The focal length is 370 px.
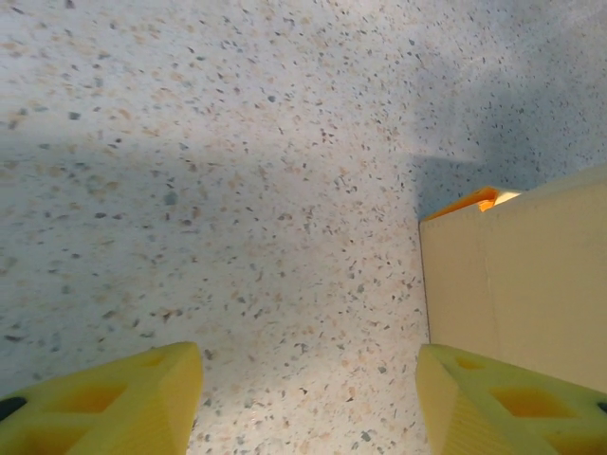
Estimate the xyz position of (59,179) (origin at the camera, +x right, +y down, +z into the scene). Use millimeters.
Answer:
(-74, -14, 112)

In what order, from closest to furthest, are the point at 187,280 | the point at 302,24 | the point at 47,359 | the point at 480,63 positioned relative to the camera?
the point at 47,359 → the point at 187,280 → the point at 302,24 → the point at 480,63

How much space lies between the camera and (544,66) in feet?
0.985

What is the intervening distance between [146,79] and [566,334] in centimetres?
16.4

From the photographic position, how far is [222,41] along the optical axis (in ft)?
0.494

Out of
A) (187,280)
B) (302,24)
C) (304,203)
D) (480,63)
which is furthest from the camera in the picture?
(480,63)

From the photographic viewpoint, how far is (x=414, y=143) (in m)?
0.198

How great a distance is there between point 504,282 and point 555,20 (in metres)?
0.323

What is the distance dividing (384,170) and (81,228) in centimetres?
13.2

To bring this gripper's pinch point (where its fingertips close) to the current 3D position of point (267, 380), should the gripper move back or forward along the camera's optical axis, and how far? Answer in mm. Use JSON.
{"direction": "forward", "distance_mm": 38}

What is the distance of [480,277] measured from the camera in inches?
5.83

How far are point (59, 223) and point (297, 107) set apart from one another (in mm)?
102

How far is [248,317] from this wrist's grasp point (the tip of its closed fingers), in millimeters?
45

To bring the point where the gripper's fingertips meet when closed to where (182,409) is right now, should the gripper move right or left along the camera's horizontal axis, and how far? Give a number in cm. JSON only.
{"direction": "left", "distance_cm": 2.8}

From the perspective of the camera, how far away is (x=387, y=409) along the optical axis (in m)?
0.154

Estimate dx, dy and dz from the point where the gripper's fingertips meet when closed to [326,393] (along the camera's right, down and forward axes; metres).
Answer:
(0.008, 0.030, 0.048)

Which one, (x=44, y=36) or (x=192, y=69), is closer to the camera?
(x=44, y=36)

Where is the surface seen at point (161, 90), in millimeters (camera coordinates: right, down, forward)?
(-52, -50, 133)

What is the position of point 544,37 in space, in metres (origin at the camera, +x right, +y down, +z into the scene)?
(0.206, -0.162, 0.312)

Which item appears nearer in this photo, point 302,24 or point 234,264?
point 234,264

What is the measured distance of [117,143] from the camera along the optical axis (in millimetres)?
122

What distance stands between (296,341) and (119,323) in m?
0.062

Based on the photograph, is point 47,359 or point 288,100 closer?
point 47,359

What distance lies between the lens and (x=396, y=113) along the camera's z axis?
0.195m

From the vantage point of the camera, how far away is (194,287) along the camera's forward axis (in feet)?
0.410

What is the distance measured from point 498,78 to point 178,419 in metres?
0.283

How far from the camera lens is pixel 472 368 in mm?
75
